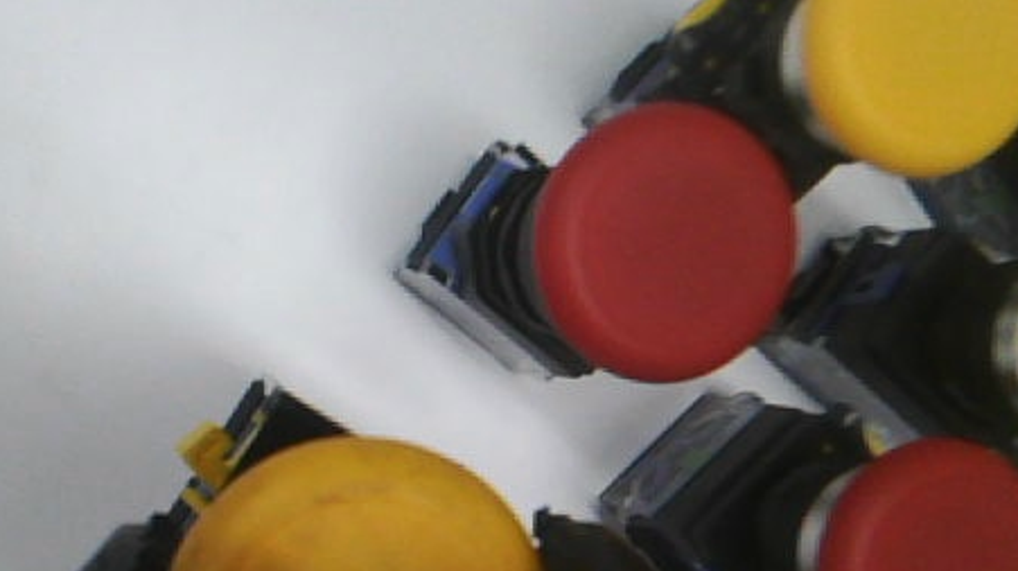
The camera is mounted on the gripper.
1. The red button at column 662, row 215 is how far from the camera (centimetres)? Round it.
15 cm.
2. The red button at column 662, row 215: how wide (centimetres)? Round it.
4 cm.
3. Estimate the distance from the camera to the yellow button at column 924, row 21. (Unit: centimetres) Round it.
16 cm.
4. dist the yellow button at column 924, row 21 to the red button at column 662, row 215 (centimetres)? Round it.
5 cm.
